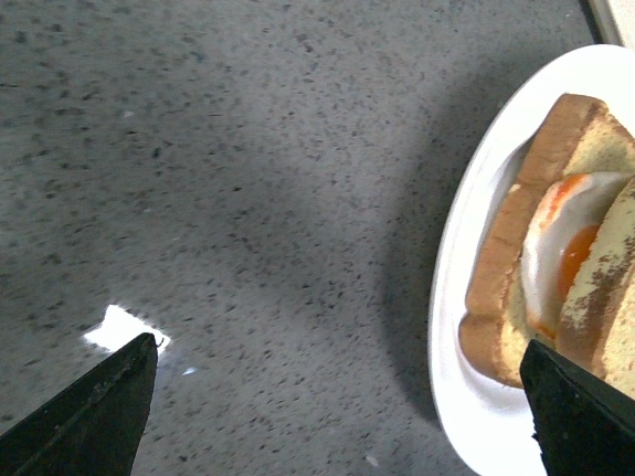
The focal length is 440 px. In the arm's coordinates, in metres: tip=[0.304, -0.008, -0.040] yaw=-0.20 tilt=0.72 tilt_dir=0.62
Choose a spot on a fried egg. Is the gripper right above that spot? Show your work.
Fried egg: at (563, 238)
Where the gripper would land: (225, 317)
Gap right in the picture ≈ 0.143 m
Gap up in the picture ≈ 0.034 m
Picture right, in the arm's axes = (cos(yaw), sin(yaw)) = (cos(-0.20), sin(-0.20)) = (0.980, -0.199)
Picture up, in the arm's axes = (-sin(yaw), cos(yaw)) = (0.199, 0.980)
Move = gap right × picture right + gap up × picture up = 0.143 × (0.980, -0.199) + 0.034 × (0.199, 0.980) = (0.147, 0.005) m
New position = tip + move = (0.304, -0.008) + (0.147, 0.005) = (0.451, -0.003) m
Length of the move = √(0.147² + 0.005²) = 0.147 m
Lined up (within 0.02 m)? 0.147 ≥ 0.02, so no
